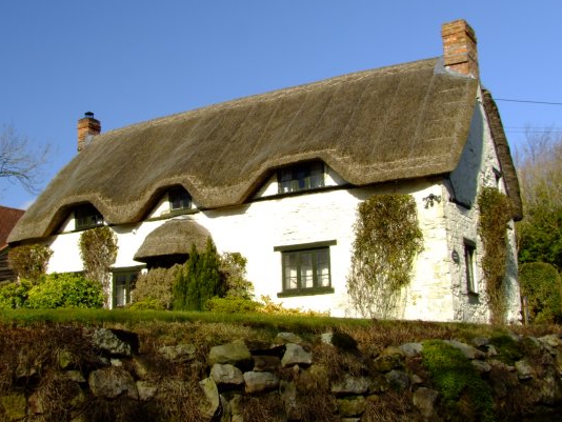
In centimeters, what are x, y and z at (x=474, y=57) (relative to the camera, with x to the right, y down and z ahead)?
(512, -408, 2056)

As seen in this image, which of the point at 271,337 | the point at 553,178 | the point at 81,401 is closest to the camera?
the point at 81,401

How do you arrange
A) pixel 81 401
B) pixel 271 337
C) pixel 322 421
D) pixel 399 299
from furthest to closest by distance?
pixel 399 299
pixel 271 337
pixel 322 421
pixel 81 401

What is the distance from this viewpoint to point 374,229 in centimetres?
1785

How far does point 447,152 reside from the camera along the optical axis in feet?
55.8

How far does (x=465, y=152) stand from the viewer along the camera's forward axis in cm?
1965

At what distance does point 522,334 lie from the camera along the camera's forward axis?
13691 mm

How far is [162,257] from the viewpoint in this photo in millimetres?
19408

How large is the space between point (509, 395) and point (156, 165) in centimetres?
1357

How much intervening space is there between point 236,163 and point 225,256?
7.86ft

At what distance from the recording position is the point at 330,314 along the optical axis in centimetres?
1816

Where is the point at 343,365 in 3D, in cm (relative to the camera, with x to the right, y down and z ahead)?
(72, 178, 904)

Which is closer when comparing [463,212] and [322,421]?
[322,421]

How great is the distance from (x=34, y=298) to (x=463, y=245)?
995 cm

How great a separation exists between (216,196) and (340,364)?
10.8 m

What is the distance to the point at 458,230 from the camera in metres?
18.3

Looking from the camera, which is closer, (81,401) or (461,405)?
(81,401)

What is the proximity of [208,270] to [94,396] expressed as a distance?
10.9 m

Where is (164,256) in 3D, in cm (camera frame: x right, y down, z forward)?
(-290, 113, 1921)

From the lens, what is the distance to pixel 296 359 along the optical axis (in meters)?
8.75

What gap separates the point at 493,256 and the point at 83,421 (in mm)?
14743

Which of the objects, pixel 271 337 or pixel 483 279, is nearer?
pixel 271 337

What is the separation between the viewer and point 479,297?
757 inches
